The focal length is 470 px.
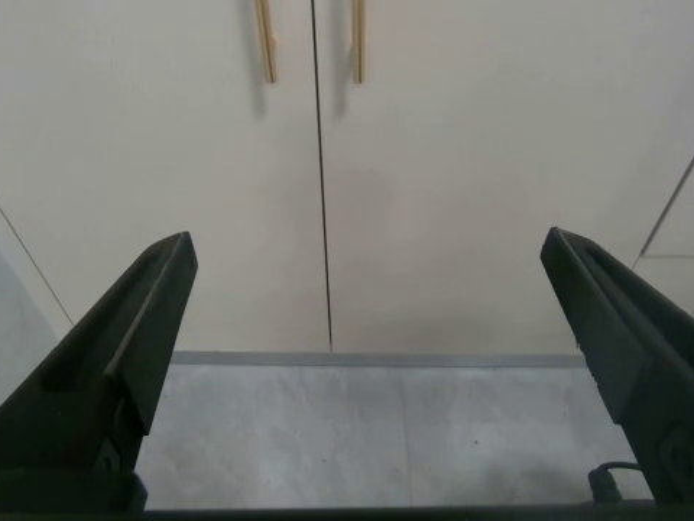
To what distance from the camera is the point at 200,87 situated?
46.0cm

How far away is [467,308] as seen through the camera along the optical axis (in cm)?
68.1

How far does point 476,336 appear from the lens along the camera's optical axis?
724 millimetres

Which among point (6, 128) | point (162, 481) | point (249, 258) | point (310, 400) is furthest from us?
point (310, 400)

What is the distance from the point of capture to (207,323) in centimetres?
70.5

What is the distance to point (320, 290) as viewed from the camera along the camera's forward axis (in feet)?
2.15

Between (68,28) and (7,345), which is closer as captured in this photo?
(68,28)

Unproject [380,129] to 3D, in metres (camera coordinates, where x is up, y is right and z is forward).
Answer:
(0.136, 0.035, 0.492)

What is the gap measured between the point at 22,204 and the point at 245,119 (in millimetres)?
306

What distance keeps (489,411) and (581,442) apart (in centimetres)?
14.8

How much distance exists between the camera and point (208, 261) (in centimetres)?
62.0

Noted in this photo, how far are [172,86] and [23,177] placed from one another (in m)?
0.23

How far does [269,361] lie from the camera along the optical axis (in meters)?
0.86

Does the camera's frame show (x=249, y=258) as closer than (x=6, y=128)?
No

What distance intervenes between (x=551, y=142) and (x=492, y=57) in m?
0.12

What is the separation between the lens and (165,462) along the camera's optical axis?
28.81 inches

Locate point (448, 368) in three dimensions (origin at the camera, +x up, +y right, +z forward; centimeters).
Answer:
(-19.5, 18.4, 85.5)

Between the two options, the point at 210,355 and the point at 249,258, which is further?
the point at 210,355

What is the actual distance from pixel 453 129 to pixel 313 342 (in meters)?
0.39

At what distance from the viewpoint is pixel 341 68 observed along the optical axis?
1.473 ft

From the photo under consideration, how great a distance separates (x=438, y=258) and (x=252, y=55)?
0.33 metres

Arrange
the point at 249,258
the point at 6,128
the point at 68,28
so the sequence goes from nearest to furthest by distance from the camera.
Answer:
the point at 68,28, the point at 6,128, the point at 249,258

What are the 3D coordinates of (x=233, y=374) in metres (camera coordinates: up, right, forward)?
(-0.206, -0.207, 0.848)
